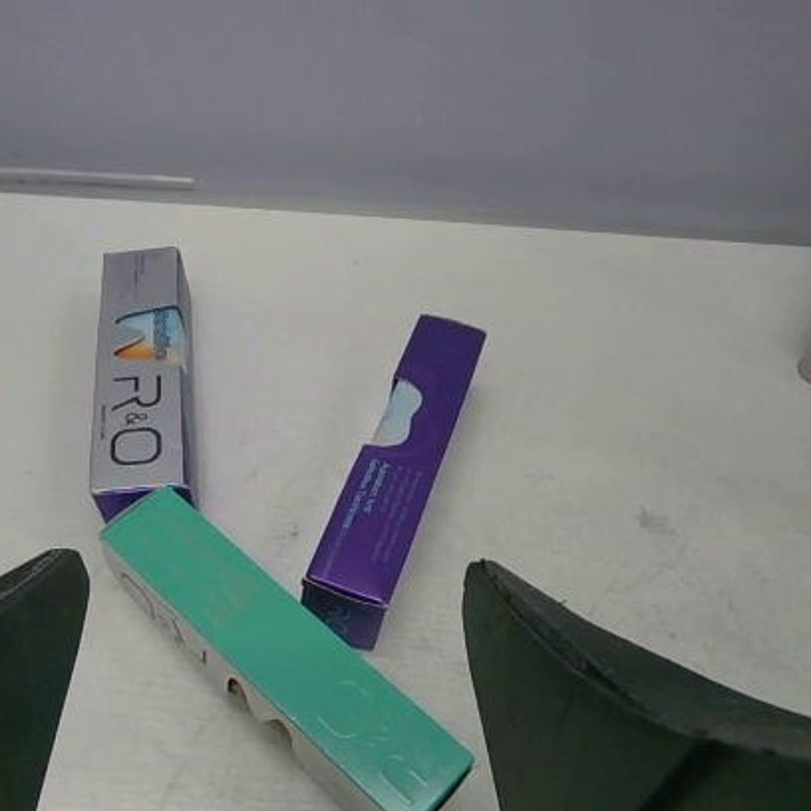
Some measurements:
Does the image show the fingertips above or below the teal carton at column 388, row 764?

above

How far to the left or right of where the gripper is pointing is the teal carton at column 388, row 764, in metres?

right 0.039

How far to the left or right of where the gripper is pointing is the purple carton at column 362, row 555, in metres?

right 0.032

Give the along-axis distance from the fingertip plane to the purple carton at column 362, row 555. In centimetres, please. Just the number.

11.5

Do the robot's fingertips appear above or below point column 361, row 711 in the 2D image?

above

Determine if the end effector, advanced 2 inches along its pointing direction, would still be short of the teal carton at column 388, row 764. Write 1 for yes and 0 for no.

0

